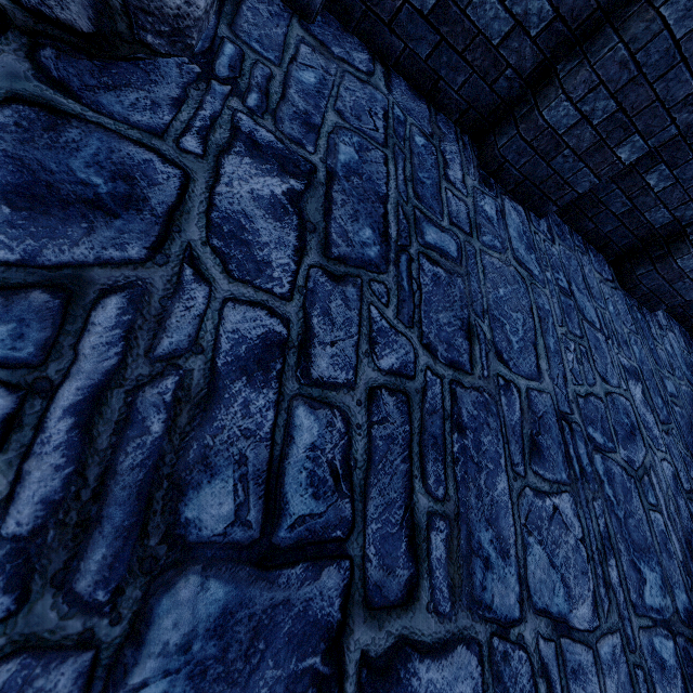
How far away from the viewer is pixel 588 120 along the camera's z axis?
107 inches

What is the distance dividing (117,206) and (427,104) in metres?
2.84

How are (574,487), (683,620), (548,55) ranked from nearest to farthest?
(574,487)
(683,620)
(548,55)

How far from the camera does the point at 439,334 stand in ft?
6.17

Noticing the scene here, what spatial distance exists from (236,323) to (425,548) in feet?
3.63

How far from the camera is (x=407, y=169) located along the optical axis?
2355 millimetres

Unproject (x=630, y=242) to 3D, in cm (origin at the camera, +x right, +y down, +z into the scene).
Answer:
(350, -129, 427)

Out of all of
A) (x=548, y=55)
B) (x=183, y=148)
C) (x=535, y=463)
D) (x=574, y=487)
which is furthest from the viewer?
(x=548, y=55)

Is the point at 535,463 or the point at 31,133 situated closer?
the point at 31,133

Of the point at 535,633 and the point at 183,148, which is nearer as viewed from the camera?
the point at 183,148

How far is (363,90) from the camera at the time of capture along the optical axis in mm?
2406

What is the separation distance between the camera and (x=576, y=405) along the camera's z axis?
251cm

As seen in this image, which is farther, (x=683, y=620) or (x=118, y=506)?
(x=683, y=620)

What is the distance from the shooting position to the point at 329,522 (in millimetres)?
1155

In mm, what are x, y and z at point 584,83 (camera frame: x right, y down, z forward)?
(1724, -1905, 2514)

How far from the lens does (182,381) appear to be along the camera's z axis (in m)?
1.05

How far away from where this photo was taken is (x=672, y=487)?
117 inches

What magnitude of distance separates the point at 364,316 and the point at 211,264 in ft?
2.25

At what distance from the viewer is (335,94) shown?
2.17 metres

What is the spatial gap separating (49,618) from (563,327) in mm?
3343

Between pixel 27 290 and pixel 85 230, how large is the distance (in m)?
0.25

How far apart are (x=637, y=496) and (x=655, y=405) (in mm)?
1501

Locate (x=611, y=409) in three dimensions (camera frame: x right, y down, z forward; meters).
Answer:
(2.17, 0.52, 2.83)
